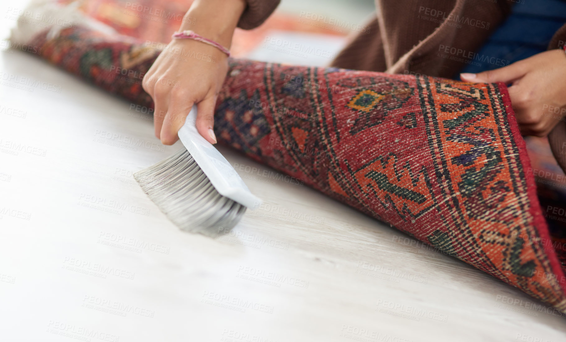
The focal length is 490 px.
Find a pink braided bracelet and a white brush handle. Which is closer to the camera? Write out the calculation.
Pink braided bracelet: pixel (199, 38), depth ≈ 55.9 cm
White brush handle: pixel (215, 164), depth ≈ 47.0 cm
Compare the depths: 47.0 < 55.9
Answer: white brush handle
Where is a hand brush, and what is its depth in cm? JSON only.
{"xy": [197, 186], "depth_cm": 48.7}
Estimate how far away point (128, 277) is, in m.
0.41
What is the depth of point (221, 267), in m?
0.44
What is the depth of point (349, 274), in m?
0.47
